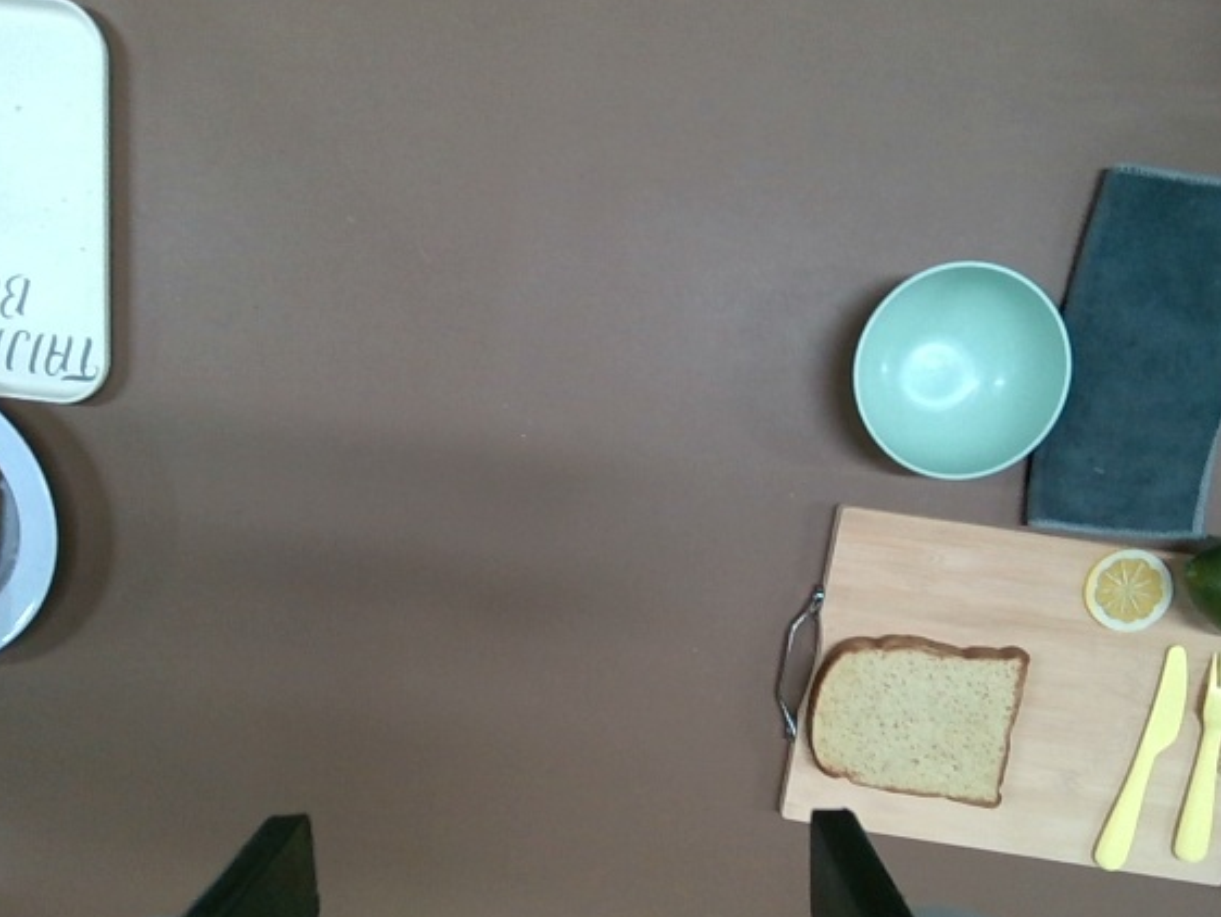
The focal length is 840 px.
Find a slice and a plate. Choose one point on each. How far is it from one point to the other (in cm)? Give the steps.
Slice: pixel (911, 715), depth ~ 60.0 cm
Plate: pixel (29, 537), depth ~ 58.5 cm
Offset in the image plane ~ 63.6 cm
Depth offset = 60.0 - 58.5 = 1.5 cm
Distance = sqrt(offset in the image plane**2 + depth offset**2) = sqrt(63.6**2 + 1.5**2) = 63.6 cm
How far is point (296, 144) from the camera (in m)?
0.558
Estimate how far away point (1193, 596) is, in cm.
54.6
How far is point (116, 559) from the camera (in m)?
0.617
